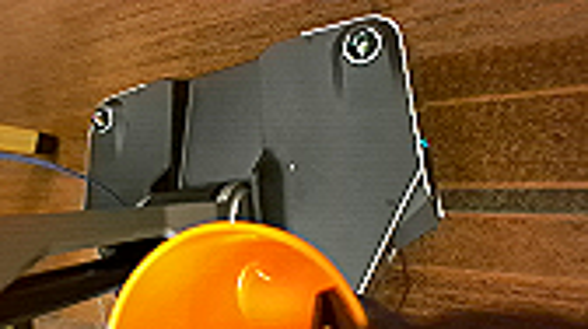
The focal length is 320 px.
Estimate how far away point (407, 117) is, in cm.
42.8
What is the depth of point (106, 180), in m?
0.64
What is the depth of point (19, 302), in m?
0.23
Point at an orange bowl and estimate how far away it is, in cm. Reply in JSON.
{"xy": [232, 274], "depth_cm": 16.0}
